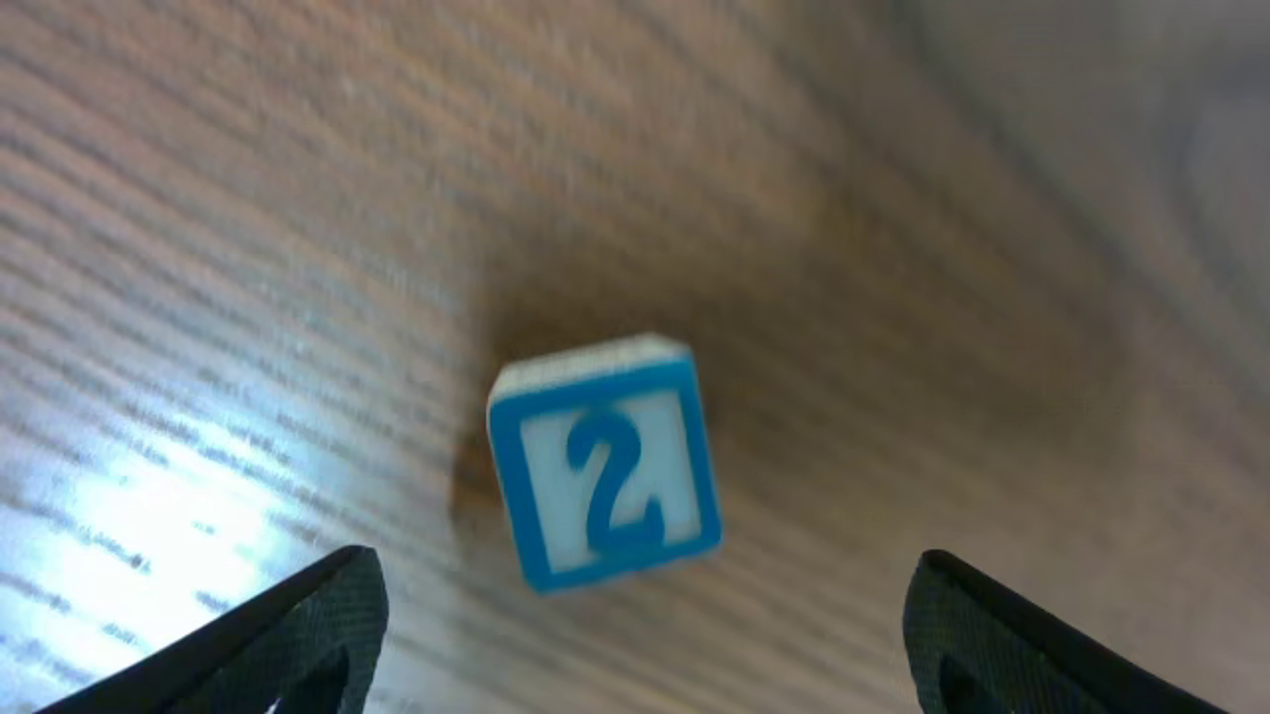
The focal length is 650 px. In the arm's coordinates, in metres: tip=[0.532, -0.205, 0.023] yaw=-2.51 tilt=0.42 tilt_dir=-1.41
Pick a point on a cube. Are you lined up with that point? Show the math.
Cube: pixel (598, 423)
Spot straight below the gripper: (633, 585)
Error right in the picture ~ -0.005 m
Error up in the picture ~ 0.025 m
Picture right, in the arm's axes = (cos(yaw), sin(yaw)) = (cos(-2.51), sin(-2.51)) = (-0.807, -0.590)
Picture up, in the arm's axes = (-sin(yaw), cos(yaw)) = (0.590, -0.807)
Move = error right * picture right + error up * picture up = -0.005 * (-0.807, -0.590) + 0.025 * (0.590, -0.807) = (0.019, -0.017) m
Goal = tip + move = (0.532, -0.205) + (0.019, -0.017) = (0.551, -0.222) m
Distance to move = sqrt(0.019**2 + (-0.017)**2) = 0.025 m
Lined up (within 0.02 m)? 0.025 >= 0.02, so no
